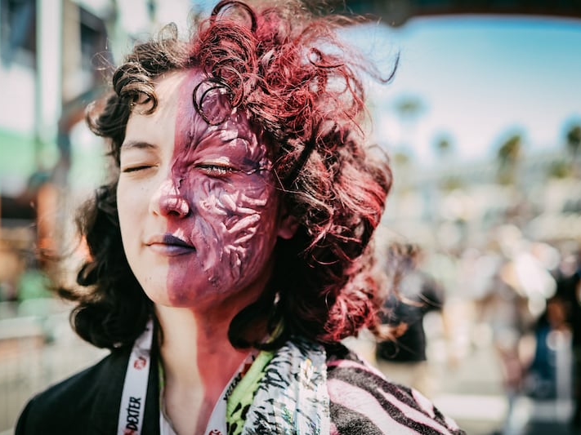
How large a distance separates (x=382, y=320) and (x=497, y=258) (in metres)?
4.71

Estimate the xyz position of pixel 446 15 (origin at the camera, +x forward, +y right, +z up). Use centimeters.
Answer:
(692, 212, 275)

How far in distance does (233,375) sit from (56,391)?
538 millimetres

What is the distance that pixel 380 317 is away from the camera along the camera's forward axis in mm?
1754

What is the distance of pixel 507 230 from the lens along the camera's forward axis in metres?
5.99

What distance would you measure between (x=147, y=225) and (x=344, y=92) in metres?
0.61

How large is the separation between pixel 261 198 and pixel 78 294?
29.3 inches

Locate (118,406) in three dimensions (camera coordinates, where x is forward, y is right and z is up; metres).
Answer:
(1.27, -0.44, -0.48)

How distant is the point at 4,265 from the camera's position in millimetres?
10915

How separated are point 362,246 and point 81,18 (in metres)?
12.2

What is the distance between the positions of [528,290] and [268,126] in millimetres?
5187

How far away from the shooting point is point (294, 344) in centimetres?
131

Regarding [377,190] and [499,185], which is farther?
[499,185]

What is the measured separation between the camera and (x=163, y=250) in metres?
1.15

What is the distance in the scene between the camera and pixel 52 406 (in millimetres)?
1368

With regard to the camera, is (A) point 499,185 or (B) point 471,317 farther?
(A) point 499,185

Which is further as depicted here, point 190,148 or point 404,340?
point 404,340

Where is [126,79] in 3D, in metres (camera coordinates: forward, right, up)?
(1.25, -0.41, 0.35)

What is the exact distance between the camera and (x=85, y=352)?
5.72m

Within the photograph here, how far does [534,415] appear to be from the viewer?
225 inches

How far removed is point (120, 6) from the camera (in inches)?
117

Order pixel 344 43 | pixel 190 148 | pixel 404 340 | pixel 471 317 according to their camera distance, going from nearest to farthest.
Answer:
pixel 190 148
pixel 344 43
pixel 404 340
pixel 471 317

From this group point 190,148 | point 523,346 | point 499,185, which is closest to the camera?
point 190,148
